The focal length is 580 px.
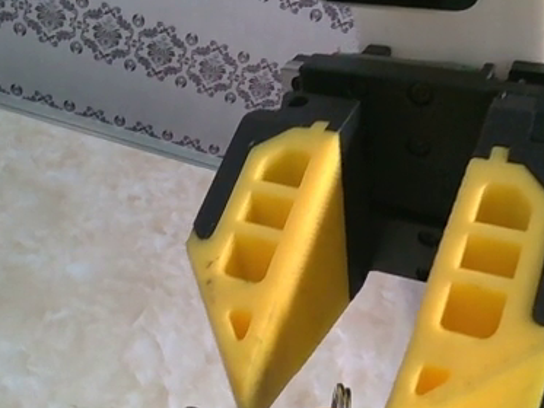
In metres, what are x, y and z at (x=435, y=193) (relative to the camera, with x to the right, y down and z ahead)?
(0.045, -0.003, 0.155)

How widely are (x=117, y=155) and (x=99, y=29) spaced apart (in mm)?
148

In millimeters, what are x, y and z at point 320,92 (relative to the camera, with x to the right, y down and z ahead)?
(13, -29, 152)

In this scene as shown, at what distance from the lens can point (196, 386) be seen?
18.03 inches

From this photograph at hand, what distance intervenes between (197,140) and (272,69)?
5.48 inches

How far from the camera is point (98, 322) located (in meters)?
0.476

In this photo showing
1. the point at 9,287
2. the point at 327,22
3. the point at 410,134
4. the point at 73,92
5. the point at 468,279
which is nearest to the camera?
the point at 468,279

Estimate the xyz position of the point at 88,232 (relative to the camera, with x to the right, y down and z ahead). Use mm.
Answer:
(-165, 27, 544)

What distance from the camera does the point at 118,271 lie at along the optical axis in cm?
52.0

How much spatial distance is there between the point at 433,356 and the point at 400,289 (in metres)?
0.534

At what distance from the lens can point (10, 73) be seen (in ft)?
2.332

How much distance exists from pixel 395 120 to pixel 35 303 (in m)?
0.404

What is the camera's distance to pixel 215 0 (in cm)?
64.0

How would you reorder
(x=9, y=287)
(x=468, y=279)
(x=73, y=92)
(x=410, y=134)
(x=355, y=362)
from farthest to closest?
(x=73, y=92) → (x=355, y=362) → (x=9, y=287) → (x=410, y=134) → (x=468, y=279)

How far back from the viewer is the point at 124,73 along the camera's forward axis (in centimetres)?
70.3

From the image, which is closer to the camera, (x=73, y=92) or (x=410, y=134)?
(x=410, y=134)

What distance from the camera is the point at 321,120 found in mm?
139

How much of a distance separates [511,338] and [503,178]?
0.034 m

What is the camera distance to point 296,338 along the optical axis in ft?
0.417

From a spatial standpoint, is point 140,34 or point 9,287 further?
point 140,34

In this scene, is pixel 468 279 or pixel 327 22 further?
pixel 327 22

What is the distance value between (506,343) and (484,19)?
0.081 metres

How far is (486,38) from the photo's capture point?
141mm
